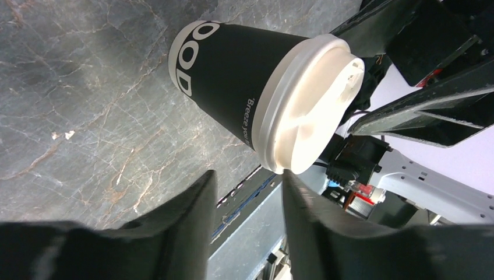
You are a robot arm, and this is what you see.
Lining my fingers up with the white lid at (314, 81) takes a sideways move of 3.4cm right.
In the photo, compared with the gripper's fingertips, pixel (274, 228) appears lower.
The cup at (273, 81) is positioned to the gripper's right.
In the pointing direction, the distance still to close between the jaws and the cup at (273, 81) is 2.4cm.
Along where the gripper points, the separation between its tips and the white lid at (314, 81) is 2.1cm.
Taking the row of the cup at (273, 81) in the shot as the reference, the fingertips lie below it.
